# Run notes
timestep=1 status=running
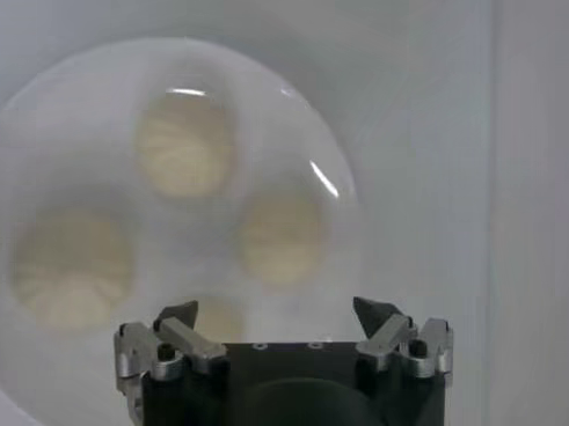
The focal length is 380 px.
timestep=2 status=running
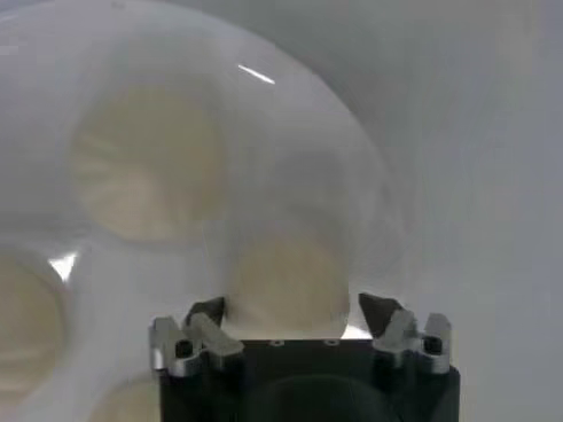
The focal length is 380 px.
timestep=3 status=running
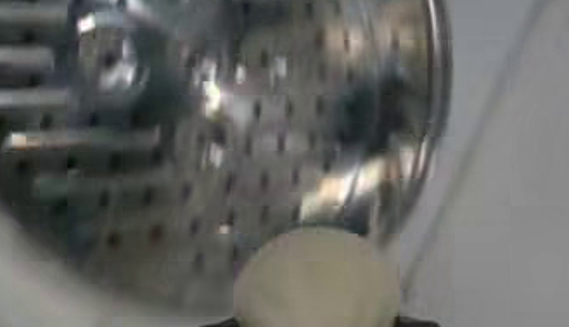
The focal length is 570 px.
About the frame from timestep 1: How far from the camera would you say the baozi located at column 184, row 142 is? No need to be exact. 30cm
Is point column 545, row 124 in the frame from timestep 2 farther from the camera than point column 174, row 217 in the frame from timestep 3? no
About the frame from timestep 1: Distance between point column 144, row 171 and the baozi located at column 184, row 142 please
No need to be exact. 4cm
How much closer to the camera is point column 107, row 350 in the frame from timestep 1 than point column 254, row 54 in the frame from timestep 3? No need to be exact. 10cm
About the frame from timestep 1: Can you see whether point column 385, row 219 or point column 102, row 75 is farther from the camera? point column 385, row 219
